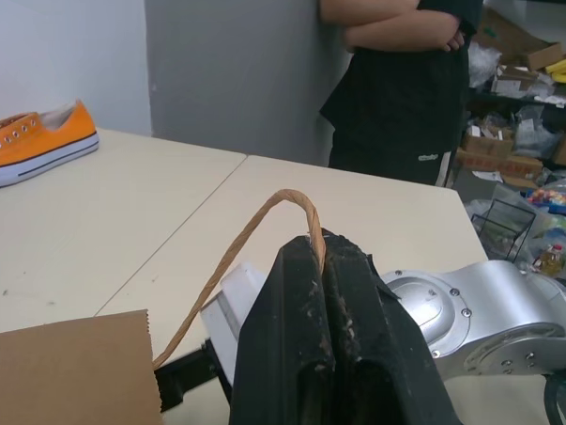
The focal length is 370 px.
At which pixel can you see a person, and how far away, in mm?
(399, 76), 926 mm

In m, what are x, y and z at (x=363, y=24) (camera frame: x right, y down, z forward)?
(0.198, -0.461, 0.908)

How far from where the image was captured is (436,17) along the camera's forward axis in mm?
848

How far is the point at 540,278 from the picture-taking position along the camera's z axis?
0.229m

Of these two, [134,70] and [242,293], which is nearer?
[242,293]

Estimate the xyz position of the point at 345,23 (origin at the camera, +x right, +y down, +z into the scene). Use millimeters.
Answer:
(158, -475, 933)

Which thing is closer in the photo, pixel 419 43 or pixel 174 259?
pixel 174 259

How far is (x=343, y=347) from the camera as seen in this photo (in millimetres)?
60

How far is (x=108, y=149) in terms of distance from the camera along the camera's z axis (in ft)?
2.099

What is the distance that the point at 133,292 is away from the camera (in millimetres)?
343

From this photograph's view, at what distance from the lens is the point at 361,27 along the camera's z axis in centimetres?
90.9

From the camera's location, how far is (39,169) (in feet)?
1.740

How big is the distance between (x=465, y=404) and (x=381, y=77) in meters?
0.838

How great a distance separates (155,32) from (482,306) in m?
0.944

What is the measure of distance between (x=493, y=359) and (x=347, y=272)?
185 mm

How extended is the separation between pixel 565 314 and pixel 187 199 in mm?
427

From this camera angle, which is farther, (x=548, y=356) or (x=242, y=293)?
(x=548, y=356)

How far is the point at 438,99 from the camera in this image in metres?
0.937
